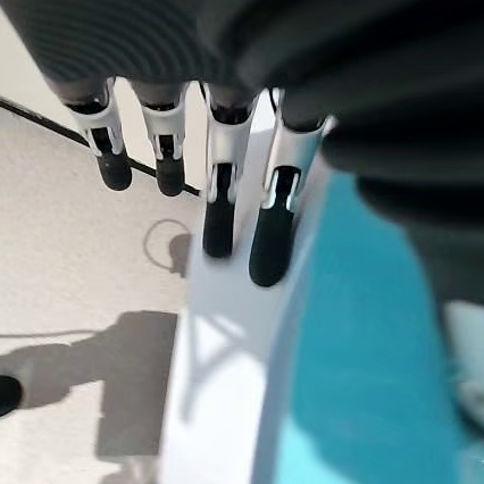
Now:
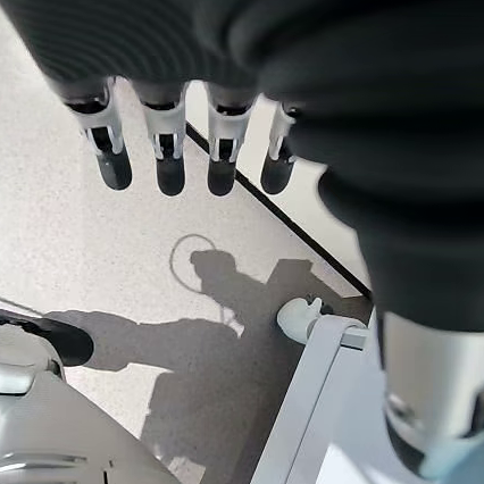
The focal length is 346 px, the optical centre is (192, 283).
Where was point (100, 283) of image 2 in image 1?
[8, 318]
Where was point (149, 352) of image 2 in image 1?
[89, 369]
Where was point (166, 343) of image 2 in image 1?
[104, 354]
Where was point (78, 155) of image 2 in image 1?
out of view
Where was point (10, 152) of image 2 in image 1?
out of view
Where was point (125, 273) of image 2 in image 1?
[34, 298]
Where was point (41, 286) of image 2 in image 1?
out of view
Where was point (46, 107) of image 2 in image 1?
out of view
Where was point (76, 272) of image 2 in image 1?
out of view
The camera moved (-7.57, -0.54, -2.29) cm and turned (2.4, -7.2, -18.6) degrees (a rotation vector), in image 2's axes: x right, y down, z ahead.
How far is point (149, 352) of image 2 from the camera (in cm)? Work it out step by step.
Match in image 1: (89, 369)
Lens distortion: small
Without the rotation = (89, 369) rotated by (-2.4, 7.2, 18.6) degrees = (110, 351)
Disparity in x = 110 - 149 = -39 px
Pixels from centre = 110 - 192 = -82 px
Depth = (focal length × move right - pixels from centre × move ahead) / disparity = (346 × (-7.57) - (-82) × (-2.29)) / (-39) = (-2619.22 - 187.78) / (-39) = -2807 / (-39) = 72.0 cm
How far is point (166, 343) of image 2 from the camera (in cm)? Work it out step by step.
Match in image 1: (104, 354)
Lens distortion: small
Without the rotation = (104, 354) rotated by (-2.4, 7.2, 18.6) degrees = (128, 342)
Disparity in x = 128 - 166 = -38 px
Pixels from centre = 128 - 192 = -64 px
Depth = (focal length × move right - pixels from centre × move ahead) / disparity = (346 × (-7.57) - (-64) × (-2.29)) / (-38) = (-2619.22 - 146.56) / (-38) = -2765.78 / (-38) = 72.8 cm
